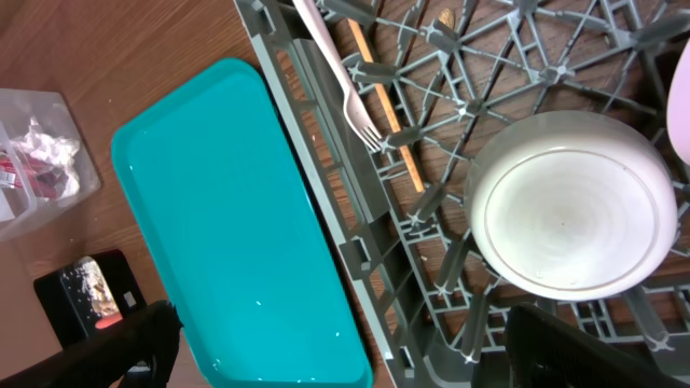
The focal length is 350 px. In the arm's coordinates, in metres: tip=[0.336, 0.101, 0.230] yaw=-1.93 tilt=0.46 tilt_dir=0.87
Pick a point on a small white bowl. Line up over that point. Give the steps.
Small white bowl: at (571, 208)
Spot straight below the gripper: (460, 166)
Error right in the picture ≈ 0.070 m
Error up in the picture ≈ 0.001 m
Picture right, in the arm's axes = (cos(yaw), sin(yaw)) = (cos(-1.93), sin(-1.93)) = (-0.352, -0.936)
Picture up, in the arm's axes = (-sin(yaw), cos(yaw)) = (0.936, -0.352)
Move = error right * picture right + error up * picture up = 0.070 * (-0.352, -0.936) + 0.001 * (0.936, -0.352) = (-0.024, -0.066) m
Target = tip + move = (0.336, 0.101) + (-0.024, -0.066) = (0.312, 0.035) m
Distance to move = sqrt((-0.024)^2 + (-0.066)^2) = 0.070 m
Lined up before moving (within 0.02 m)? 0.070 >= 0.02, so no
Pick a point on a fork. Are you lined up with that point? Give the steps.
Fork: at (356, 113)
Spot straight below the gripper: (460, 166)
Error right in the picture ≈ -0.087 m
Error up in the picture ≈ 0.042 m
Picture right, in the arm's axes = (cos(yaw), sin(yaw)) = (cos(-1.93), sin(-1.93)) = (-0.352, -0.936)
Picture up, in the arm's axes = (-sin(yaw), cos(yaw)) = (0.936, -0.352)
Move = error right * picture right + error up * picture up = -0.087 * (-0.352, -0.936) + 0.042 * (0.936, -0.352) = (0.070, 0.067) m
Target = tip + move = (0.336, 0.101) + (0.070, 0.067) = (0.406, 0.168) m
Distance to move = sqrt(0.070^2 + 0.067^2) = 0.097 m
Lined up (within 0.02 m)? 0.097 >= 0.02, so no
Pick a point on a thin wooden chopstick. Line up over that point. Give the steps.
Thin wooden chopstick: at (356, 27)
Spot straight below the gripper: (460, 166)
Error right in the picture ≈ -0.086 m
Error up in the picture ≈ 0.110 m
Picture right, in the arm's axes = (cos(yaw), sin(yaw)) = (cos(-1.93), sin(-1.93)) = (-0.352, -0.936)
Picture up, in the arm's axes = (-sin(yaw), cos(yaw)) = (0.936, -0.352)
Move = error right * picture right + error up * picture up = -0.086 * (-0.352, -0.936) + 0.110 * (0.936, -0.352) = (0.133, 0.042) m
Target = tip + move = (0.336, 0.101) + (0.133, 0.042) = (0.469, 0.143) m
Distance to move = sqrt(0.133^2 + 0.042^2) = 0.139 m
Lined up before moving (within 0.02 m)? 0.139 >= 0.02, so no
